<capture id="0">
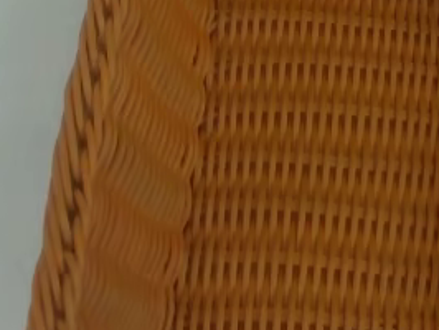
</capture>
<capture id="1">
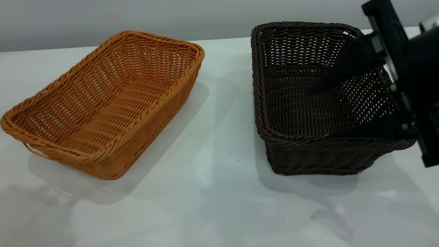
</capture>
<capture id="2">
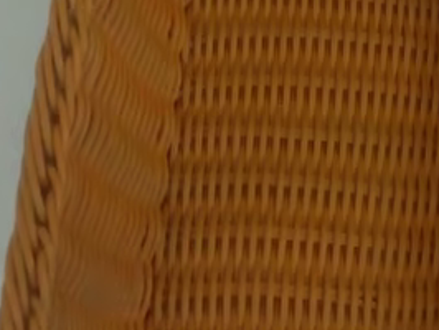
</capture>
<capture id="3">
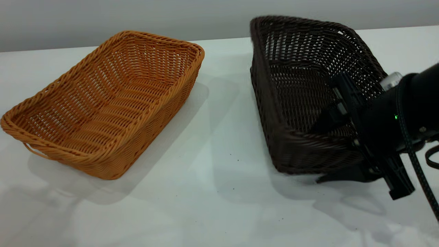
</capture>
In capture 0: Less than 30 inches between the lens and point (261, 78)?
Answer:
yes
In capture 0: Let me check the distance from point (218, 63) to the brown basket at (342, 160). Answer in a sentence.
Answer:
That's roughly 2.9 inches.
